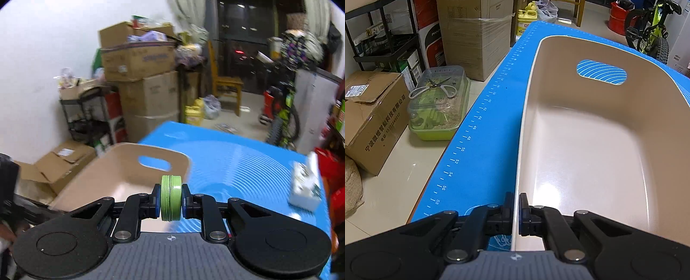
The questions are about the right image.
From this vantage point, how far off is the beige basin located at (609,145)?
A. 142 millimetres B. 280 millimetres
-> B
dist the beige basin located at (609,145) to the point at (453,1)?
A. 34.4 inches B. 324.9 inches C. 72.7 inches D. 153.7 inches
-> A
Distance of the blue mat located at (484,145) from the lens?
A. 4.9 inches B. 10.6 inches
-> B
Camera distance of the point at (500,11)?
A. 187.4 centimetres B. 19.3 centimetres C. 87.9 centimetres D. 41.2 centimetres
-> C
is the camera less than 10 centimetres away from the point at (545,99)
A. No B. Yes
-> A
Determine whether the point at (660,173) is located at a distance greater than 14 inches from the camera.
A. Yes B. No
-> B
